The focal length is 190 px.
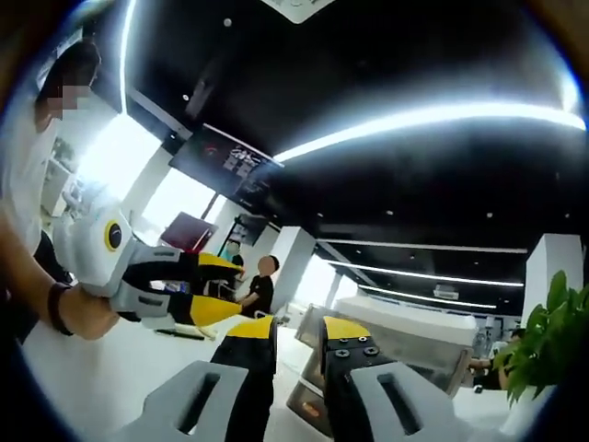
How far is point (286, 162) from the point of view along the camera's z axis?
3.046 meters

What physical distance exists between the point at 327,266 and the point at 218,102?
15.952 ft

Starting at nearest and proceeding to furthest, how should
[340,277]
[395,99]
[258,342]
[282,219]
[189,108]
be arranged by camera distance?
[258,342], [395,99], [189,108], [282,219], [340,277]

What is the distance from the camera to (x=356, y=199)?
3.063 metres

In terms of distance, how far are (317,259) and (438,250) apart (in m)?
3.214

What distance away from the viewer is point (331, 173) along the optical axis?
283.4 centimetres

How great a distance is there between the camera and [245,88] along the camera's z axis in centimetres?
203.2

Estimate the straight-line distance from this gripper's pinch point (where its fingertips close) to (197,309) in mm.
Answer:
101

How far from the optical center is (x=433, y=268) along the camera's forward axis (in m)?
3.506

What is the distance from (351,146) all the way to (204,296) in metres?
2.503

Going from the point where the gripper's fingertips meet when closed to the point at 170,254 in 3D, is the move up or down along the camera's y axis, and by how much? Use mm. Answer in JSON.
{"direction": "up", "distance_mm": 27}

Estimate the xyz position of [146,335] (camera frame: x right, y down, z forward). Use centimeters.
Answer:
(-28.3, 20.2, 23.9)

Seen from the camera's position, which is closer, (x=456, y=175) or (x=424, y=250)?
(x=456, y=175)

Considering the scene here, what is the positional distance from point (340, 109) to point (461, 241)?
2908 millimetres

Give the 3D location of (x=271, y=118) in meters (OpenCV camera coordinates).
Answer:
(-0.357, -1.521, 2.373)

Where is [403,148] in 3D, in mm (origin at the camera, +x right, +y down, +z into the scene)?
(1244, -934, 1907)

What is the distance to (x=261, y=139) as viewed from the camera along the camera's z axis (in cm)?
282.2

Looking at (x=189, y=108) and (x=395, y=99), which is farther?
(x=189, y=108)

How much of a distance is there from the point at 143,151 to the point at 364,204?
4.746 meters

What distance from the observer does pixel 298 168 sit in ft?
10.008

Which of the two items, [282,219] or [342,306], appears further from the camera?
[282,219]

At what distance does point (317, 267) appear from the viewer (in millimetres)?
5300

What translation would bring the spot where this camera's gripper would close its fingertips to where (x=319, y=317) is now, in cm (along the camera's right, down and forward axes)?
(1.9, 6.6, 11.7)

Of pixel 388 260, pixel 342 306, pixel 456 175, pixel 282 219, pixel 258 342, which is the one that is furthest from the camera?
pixel 282 219

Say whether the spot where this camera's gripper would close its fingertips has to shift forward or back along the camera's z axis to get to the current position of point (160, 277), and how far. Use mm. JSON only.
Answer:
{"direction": "forward", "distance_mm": 40}

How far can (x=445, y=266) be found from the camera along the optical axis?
3227mm

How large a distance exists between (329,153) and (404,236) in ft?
6.707
